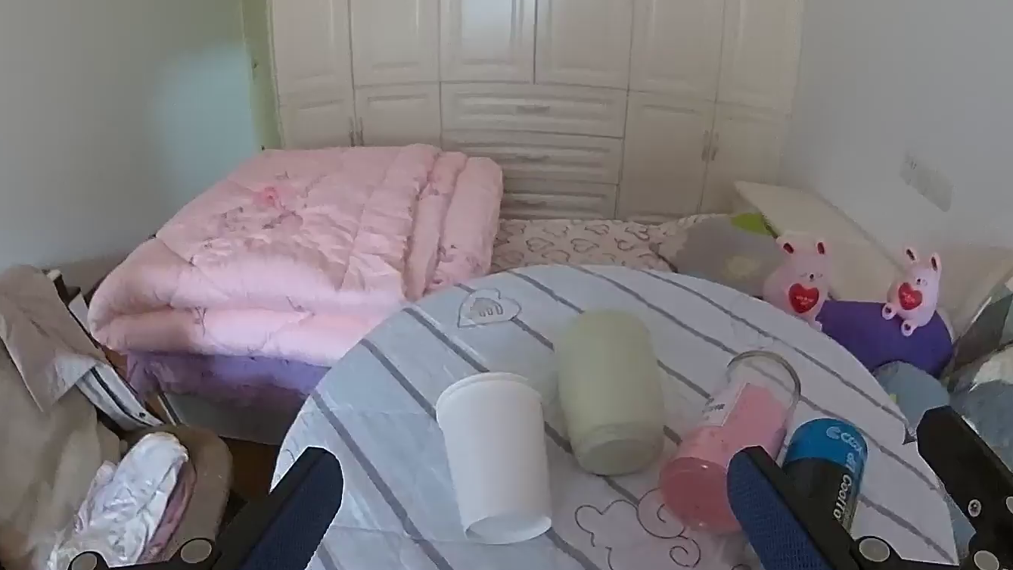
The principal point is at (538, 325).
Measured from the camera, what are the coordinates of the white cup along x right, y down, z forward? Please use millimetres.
(-26, 59, 276)
